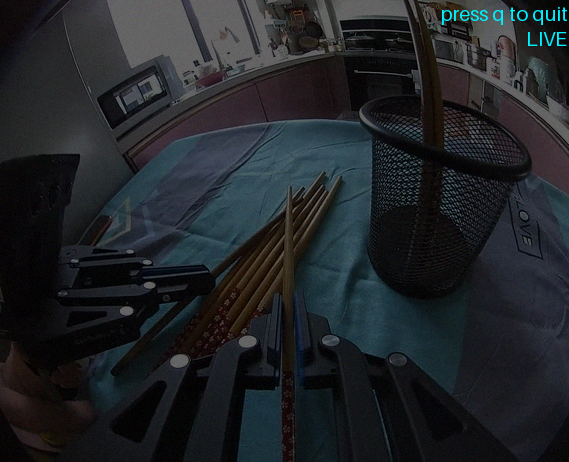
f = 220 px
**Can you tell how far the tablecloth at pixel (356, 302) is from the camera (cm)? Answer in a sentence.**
The tablecloth at pixel (356, 302) is at a depth of 12.6 centimetres.

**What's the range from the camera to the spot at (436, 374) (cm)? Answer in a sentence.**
The spot at (436, 374) has a depth from the camera of 8.4 centimetres.

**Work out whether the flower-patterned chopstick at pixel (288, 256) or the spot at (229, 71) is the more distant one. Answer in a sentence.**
In terms of distance to the camera, between the flower-patterned chopstick at pixel (288, 256) and the spot at (229, 71) the larger belongs to the spot at (229, 71).

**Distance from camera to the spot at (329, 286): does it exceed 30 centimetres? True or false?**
False.

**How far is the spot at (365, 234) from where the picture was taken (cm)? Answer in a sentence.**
In this image, the depth of the spot at (365, 234) is roughly 15.7 centimetres.

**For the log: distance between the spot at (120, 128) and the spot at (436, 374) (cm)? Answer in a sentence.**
The Euclidean distance from the spot at (120, 128) to the spot at (436, 374) measures 101.7 centimetres.

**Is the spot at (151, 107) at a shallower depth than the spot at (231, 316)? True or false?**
False.

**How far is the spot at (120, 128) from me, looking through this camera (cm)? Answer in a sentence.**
Measured from the camera, the spot at (120, 128) is 56.8 centimetres away.

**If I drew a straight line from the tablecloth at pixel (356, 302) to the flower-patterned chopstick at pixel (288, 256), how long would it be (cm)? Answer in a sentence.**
The segment joining the tablecloth at pixel (356, 302) and the flower-patterned chopstick at pixel (288, 256) has a length of 5.2 centimetres.

